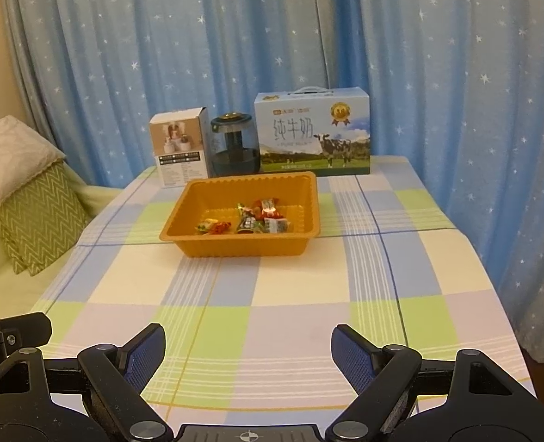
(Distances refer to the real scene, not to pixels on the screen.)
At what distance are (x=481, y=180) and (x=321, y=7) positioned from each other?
683 millimetres

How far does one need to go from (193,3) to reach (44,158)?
0.89m

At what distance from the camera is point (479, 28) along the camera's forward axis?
0.71m

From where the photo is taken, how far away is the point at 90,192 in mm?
1431

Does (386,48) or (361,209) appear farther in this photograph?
(386,48)

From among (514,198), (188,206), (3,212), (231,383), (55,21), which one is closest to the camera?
(231,383)

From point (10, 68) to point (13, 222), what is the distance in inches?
35.88

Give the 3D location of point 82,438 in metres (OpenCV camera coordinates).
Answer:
(-0.033, 0.038, 0.046)

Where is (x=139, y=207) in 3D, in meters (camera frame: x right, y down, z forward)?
(-0.329, -0.037, 0.821)

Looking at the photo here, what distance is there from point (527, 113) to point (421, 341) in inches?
32.86

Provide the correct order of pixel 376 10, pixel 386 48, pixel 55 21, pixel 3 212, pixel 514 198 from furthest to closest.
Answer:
pixel 55 21, pixel 3 212, pixel 514 198, pixel 386 48, pixel 376 10

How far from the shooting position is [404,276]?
1.737 feet

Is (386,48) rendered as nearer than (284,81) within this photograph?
Yes

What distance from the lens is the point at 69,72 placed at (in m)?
1.30

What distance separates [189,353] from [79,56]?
1394 mm

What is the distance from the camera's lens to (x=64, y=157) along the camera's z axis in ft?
4.41

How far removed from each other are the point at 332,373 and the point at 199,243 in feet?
1.04

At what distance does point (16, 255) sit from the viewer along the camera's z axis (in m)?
1.17

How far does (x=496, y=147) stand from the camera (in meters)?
0.85

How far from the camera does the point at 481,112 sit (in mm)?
830

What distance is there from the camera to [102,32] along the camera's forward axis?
115.8cm

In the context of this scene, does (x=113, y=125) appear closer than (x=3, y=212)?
No

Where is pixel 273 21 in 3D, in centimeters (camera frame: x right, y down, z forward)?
(1.4, -63.9, 97.5)
